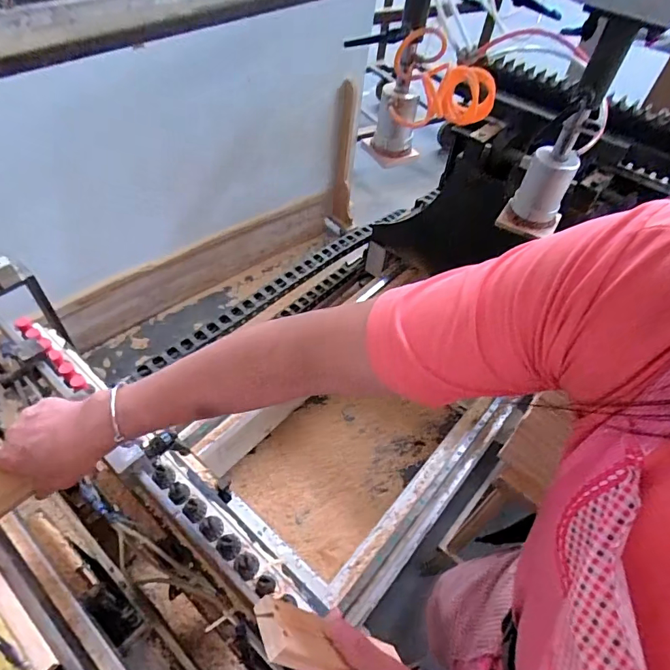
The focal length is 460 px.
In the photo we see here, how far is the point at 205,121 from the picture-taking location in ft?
4.652

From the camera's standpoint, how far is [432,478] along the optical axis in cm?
117.9

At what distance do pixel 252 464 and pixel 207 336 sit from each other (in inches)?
16.96

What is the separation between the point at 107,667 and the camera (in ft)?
1.561

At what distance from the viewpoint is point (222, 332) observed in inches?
53.90

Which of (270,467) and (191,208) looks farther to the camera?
(191,208)

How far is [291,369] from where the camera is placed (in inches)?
15.19

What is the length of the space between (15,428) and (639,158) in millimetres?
1447

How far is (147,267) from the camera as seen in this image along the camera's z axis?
167.8 cm

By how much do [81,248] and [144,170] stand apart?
1.127 ft

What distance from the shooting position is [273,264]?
6.693 feet

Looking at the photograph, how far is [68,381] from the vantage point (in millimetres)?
658

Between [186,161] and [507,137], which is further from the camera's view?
[186,161]

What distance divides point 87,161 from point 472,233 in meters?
1.168

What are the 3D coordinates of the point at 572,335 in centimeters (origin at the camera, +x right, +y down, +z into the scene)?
(12.7, 0.0, 24.7)

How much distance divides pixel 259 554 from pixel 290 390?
0.912 feet

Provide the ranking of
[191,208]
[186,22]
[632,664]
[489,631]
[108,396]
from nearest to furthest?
1. [632,664]
2. [186,22]
3. [108,396]
4. [489,631]
5. [191,208]

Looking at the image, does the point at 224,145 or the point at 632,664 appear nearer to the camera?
the point at 632,664

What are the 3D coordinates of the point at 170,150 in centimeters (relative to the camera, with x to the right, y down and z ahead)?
(-51.0, -57.0, 142.2)

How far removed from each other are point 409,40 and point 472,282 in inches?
24.60

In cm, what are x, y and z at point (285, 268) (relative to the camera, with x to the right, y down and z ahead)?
(-22.3, -30.0, 208.2)

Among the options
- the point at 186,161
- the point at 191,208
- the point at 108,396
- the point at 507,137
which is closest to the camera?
the point at 108,396

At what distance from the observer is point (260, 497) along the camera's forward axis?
1.384m
